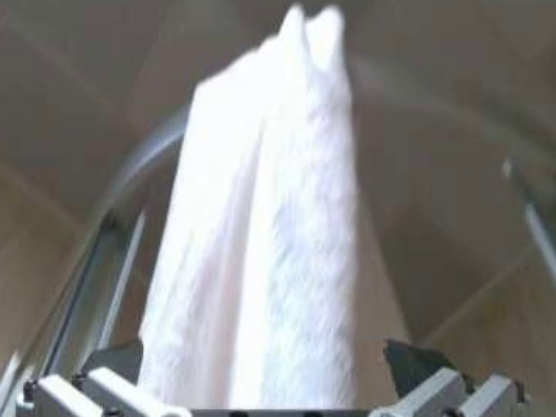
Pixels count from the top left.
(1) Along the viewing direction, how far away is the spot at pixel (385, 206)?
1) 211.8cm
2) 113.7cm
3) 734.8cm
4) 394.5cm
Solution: 2
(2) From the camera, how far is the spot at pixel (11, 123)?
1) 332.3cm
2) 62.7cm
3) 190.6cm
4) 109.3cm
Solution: 4
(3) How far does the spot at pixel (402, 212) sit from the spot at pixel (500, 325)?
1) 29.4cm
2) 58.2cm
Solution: 1
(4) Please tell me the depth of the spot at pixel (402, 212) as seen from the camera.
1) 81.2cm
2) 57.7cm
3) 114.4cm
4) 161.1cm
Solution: 3
